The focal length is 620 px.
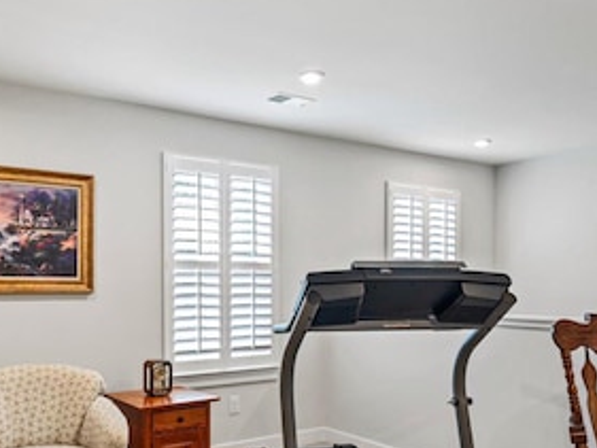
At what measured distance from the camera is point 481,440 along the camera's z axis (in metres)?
3.75

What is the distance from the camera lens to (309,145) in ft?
17.8

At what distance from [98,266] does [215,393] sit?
1.34 meters

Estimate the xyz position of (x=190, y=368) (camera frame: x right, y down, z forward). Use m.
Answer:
(-0.82, 1.09, 4.52)

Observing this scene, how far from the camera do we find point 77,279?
4.05m

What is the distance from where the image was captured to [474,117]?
4.95 meters

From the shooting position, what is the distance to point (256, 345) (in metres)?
4.91

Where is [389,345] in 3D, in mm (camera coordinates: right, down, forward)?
(647, 888, 4499)

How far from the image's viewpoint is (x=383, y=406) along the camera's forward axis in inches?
178

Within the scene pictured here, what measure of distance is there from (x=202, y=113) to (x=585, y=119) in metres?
2.95

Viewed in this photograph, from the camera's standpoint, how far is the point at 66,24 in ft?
10.1

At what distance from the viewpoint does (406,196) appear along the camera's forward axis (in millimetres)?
6097

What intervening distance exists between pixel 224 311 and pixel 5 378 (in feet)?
5.69

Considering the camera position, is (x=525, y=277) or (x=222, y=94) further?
(x=525, y=277)

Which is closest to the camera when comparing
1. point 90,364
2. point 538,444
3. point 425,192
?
point 538,444

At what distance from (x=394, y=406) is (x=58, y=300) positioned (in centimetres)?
245

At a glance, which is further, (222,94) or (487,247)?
(487,247)

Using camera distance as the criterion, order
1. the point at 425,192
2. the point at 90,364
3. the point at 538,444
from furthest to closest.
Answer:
1. the point at 425,192
2. the point at 90,364
3. the point at 538,444

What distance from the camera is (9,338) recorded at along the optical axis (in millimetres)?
3766

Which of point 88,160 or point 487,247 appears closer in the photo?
point 88,160

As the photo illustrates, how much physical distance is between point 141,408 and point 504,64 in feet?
9.64

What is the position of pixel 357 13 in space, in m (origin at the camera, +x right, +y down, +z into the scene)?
(0.27, -0.98, 3.03)

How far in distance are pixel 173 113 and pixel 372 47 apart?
177 centimetres
